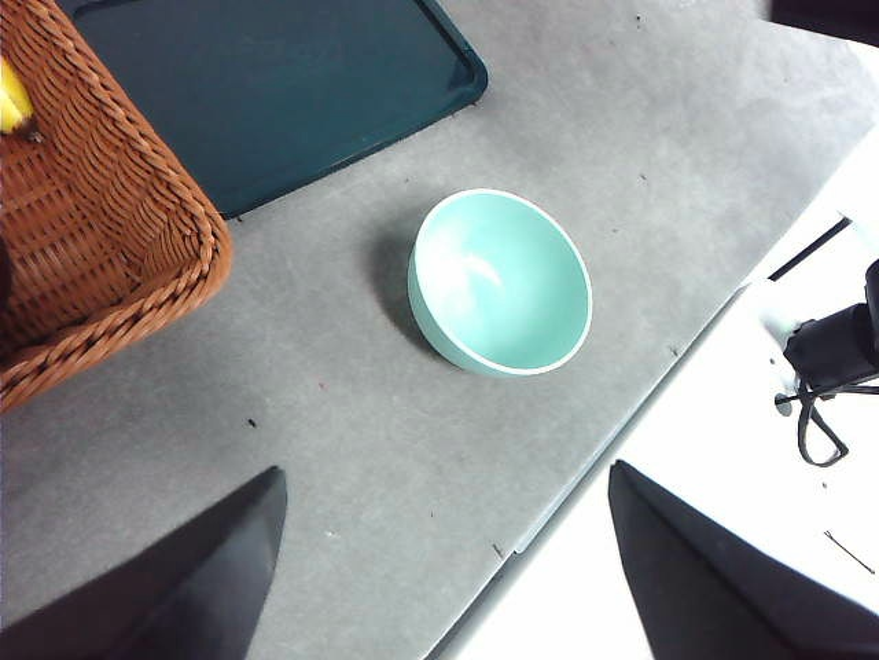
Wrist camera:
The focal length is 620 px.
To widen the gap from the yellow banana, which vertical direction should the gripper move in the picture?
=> Down
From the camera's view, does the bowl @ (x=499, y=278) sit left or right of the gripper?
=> Right
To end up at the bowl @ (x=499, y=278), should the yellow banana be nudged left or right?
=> Right
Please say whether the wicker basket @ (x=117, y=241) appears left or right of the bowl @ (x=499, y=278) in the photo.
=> Left
